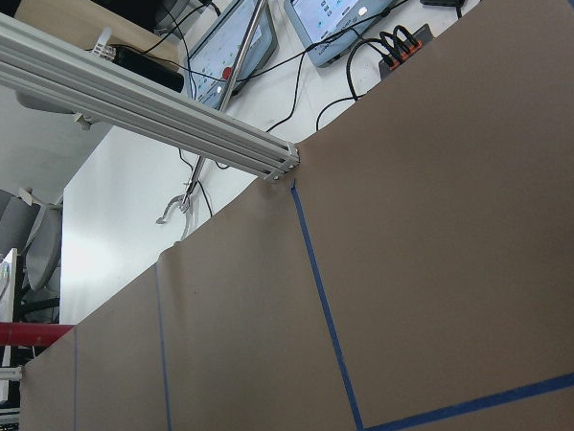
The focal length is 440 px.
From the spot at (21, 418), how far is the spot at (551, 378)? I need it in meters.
1.419 meters or so.
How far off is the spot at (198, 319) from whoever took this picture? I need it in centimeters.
Somewhere near 77.1 centimeters.
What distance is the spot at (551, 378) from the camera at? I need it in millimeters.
Somewhere near 388 millimeters.
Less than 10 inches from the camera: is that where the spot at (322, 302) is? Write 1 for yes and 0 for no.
0
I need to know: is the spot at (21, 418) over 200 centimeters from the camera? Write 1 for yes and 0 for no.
0
